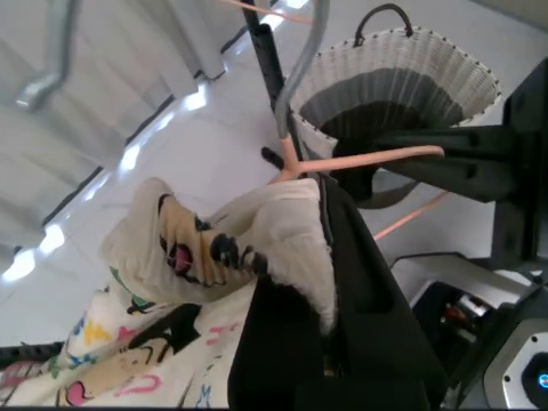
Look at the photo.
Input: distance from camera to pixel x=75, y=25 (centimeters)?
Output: Roughly 101.5 cm from the viewpoint.
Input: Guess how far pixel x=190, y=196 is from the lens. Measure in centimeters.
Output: Roughly 136.4 cm.
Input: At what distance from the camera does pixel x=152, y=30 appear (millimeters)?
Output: Roughly 1161 mm.
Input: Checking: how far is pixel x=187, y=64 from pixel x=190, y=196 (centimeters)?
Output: approx 48.7 cm
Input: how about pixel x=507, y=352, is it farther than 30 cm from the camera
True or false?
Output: True
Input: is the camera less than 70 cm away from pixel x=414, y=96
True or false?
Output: False
